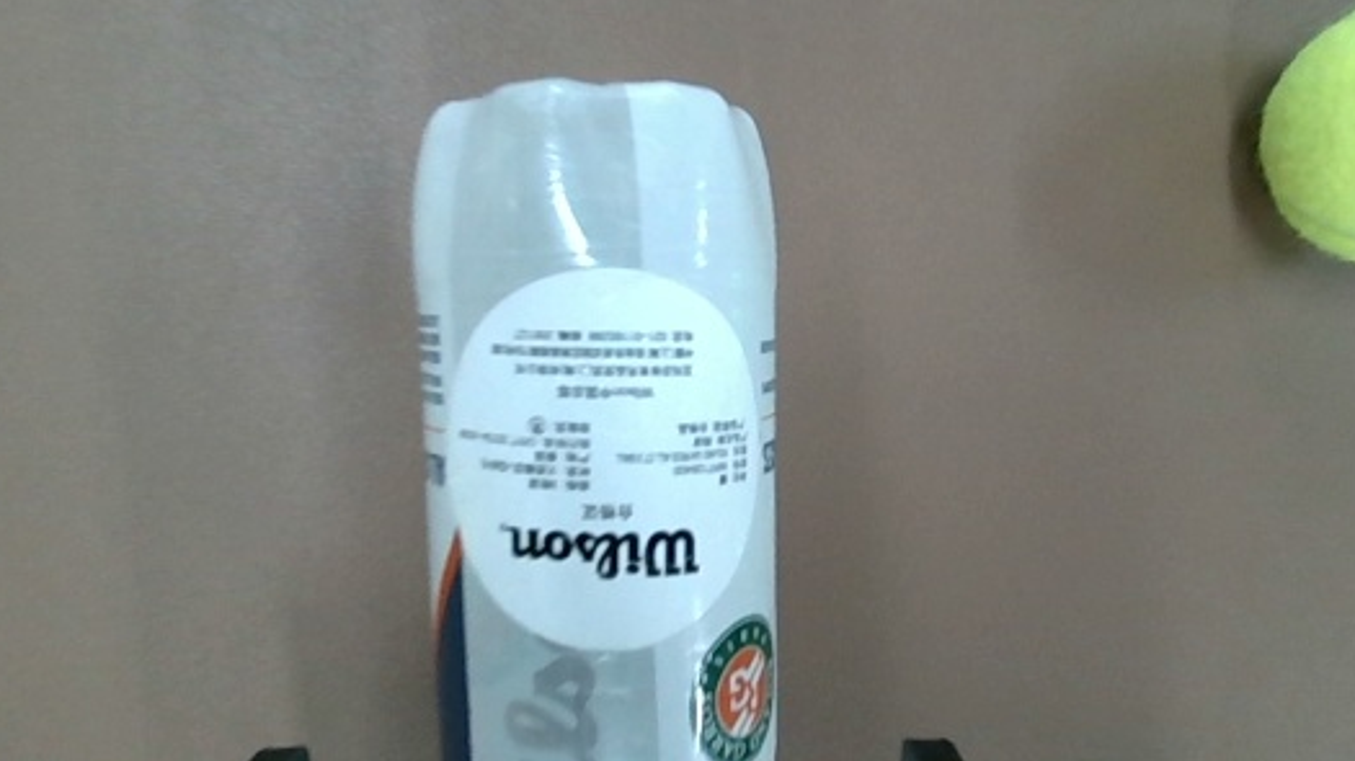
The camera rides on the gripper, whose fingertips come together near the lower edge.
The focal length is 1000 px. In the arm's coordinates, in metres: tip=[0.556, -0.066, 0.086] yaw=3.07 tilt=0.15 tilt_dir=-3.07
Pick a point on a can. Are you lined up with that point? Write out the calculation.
Can: at (597, 625)
Where the gripper would land: (596, 705)
Offset right in the image ≈ 0.001 m
Offset up in the image ≈ 0.016 m
Image right, in the arm's axes = (cos(yaw), sin(yaw)) = (cos(3.07), sin(3.07)) = (-0.997, 0.072)
Image up, in the arm's axes = (-sin(yaw), cos(yaw)) = (-0.072, -0.997)
Move = offset right · image right + offset up · image up = 0.001 · (-0.997, 0.072) + 0.016 · (-0.072, -0.997) = (-0.002, -0.016) m
Target = tip + move = (0.556, -0.066) + (-0.002, -0.016) = (0.554, -0.082) m
Length of the move = √((-0.002)² + (-0.016)²) = 0.016 m
Lined up (within 0.02 m)? 0.016 < 0.02, so yes
